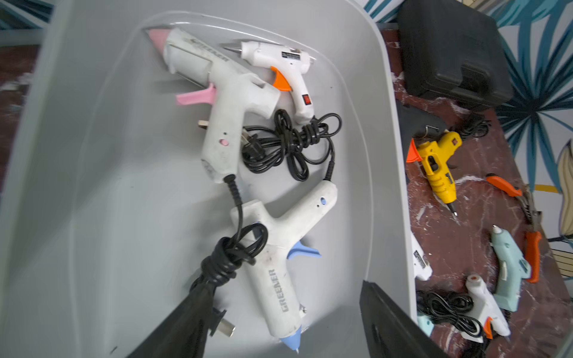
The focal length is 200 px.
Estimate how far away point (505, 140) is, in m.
0.495
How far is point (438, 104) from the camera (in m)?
0.431
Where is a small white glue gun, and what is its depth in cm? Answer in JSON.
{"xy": [289, 61], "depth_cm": 28.9}
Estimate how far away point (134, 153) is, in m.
0.223
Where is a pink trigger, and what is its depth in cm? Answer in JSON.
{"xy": [203, 96], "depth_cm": 22.5}
